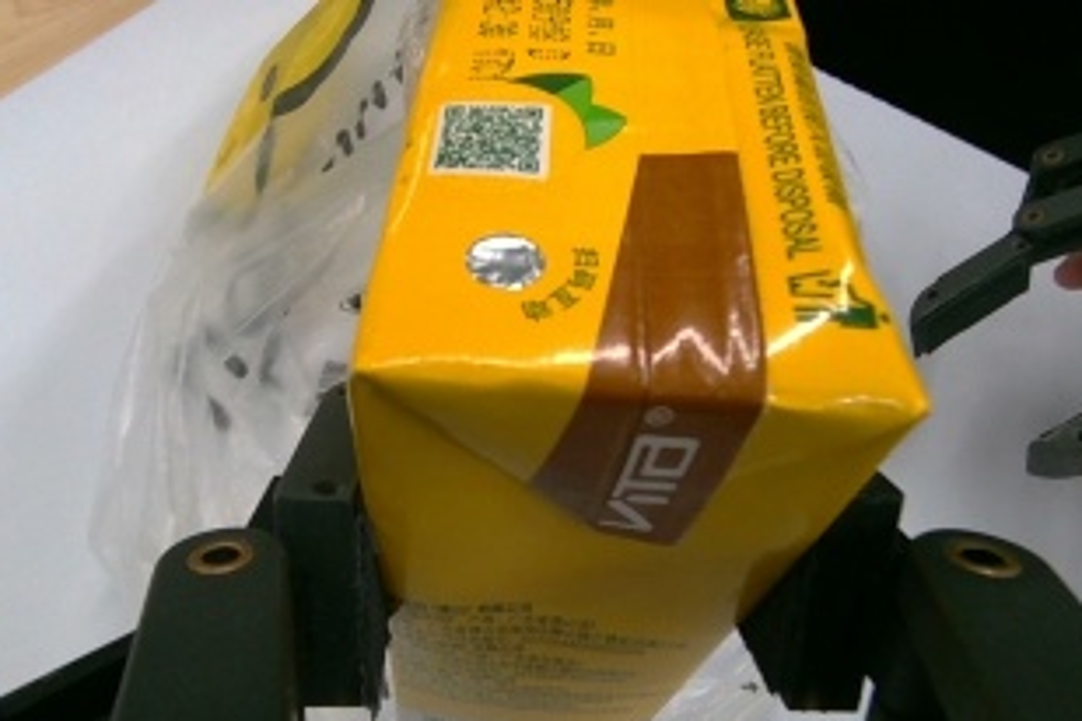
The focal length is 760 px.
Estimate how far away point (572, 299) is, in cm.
6.2
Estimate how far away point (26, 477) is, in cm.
22.6
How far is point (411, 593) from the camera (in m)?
0.086
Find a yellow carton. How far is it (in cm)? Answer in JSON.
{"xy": [635, 386], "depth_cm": 5.8}
